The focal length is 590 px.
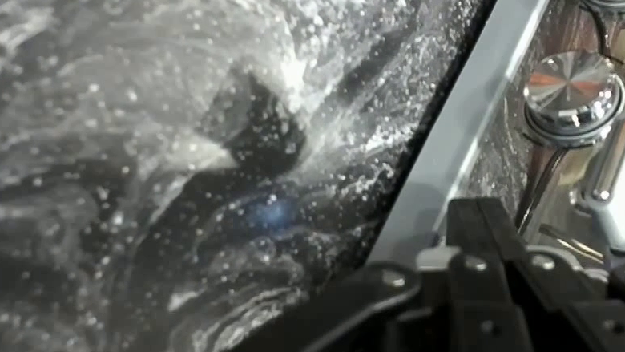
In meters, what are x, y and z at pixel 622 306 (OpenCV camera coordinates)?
(0.054, 0.023, 0.099)

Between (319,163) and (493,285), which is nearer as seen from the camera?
(493,285)

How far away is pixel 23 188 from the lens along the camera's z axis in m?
0.123

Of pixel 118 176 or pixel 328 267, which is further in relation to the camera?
pixel 328 267

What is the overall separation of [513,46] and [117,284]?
15.3 cm

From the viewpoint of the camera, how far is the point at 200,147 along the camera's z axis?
5.95 inches

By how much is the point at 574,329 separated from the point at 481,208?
62 mm

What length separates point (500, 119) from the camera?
0.200 metres

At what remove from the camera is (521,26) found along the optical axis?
8.29 inches

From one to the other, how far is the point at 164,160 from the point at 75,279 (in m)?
0.033

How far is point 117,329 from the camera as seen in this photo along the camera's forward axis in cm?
14.3

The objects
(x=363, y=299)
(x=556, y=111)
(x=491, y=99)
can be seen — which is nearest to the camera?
(x=363, y=299)

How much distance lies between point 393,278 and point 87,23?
0.082 m

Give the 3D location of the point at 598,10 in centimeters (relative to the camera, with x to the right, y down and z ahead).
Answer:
(10.1, -5.9, 20.1)

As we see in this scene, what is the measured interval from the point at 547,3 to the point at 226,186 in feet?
0.456

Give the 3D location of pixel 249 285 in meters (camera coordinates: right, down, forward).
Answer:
(-0.018, 0.031, 0.170)

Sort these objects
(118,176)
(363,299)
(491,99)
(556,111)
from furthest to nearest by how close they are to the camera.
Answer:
(491,99)
(556,111)
(118,176)
(363,299)

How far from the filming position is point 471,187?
0.194 meters

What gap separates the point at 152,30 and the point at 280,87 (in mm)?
41

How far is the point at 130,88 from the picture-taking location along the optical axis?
136mm

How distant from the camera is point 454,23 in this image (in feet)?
0.731

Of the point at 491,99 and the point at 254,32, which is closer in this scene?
the point at 254,32

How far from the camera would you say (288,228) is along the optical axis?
0.178 metres
